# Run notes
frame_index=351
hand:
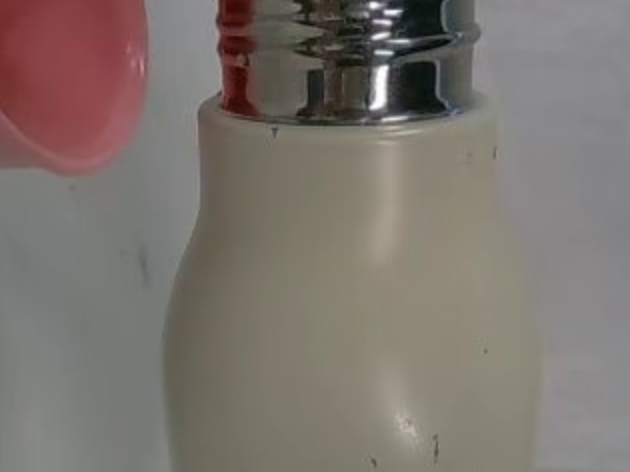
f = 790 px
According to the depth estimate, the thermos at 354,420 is 4.6 inches from the camera.
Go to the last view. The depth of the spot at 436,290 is 4.6 inches.
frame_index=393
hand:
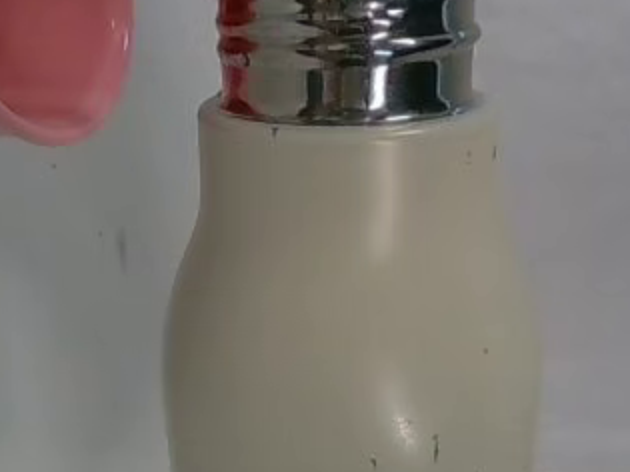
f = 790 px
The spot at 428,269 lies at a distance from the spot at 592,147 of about 16.8 inches.
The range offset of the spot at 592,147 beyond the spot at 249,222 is 15.2 inches.
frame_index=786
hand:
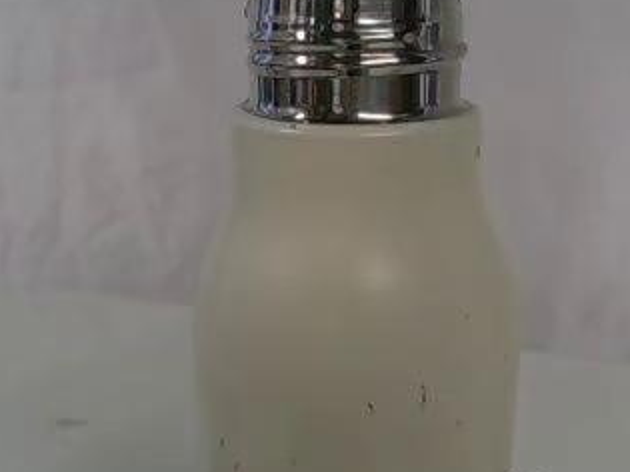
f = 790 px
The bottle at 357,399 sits 5.7 inches from the camera.
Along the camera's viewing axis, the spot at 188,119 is 23.3 inches out.
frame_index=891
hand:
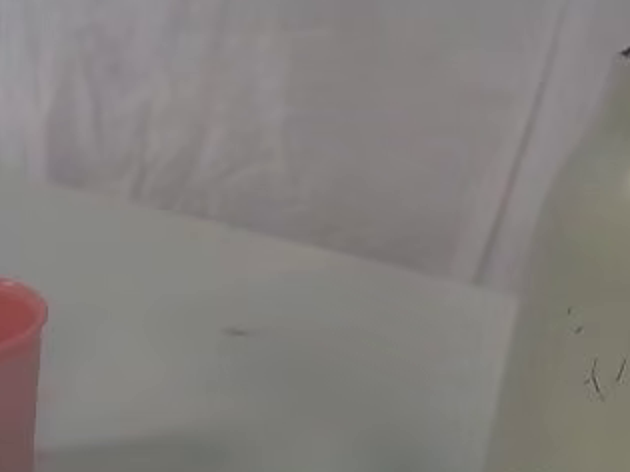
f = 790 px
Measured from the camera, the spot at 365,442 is 15.0 inches away.
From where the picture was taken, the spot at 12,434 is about 11.5 inches away.
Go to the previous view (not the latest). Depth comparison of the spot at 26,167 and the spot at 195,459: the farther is the spot at 26,167.
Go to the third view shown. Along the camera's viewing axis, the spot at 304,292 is 5.6 inches out.
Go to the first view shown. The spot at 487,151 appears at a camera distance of 4.7 inches.
